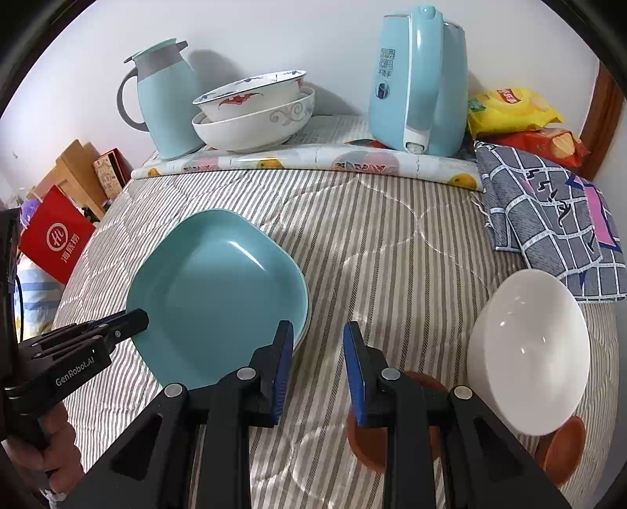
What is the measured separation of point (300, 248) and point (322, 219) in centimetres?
4.2

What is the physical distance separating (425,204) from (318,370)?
0.206m

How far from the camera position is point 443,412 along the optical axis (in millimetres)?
62

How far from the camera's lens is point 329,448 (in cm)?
14.1

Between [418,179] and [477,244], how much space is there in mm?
110

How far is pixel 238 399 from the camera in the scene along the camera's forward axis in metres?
0.064

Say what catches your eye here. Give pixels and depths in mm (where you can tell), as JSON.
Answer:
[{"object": "fruit-print mat", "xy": [313, 160], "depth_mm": 276}, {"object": "white bowl", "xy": [529, 352]}, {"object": "red bag", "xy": [54, 235]}, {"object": "plate", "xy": [219, 298], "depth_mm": 191}, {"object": "teal jug", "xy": [165, 106], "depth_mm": 285}, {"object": "blue kettle", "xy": [423, 78], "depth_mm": 156}]

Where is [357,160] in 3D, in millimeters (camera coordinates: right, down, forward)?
(47, -126, 264)

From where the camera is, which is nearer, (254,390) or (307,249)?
(254,390)

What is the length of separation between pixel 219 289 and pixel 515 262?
11.79 inches

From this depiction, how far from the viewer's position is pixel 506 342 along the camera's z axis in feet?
0.468

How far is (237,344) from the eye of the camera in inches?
6.89

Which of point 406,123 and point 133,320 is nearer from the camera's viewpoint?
point 133,320

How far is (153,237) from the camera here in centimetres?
27.4

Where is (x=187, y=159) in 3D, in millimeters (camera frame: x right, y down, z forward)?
(-214, -176, 325)

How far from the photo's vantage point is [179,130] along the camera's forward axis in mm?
332

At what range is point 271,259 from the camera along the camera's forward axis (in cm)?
19.1
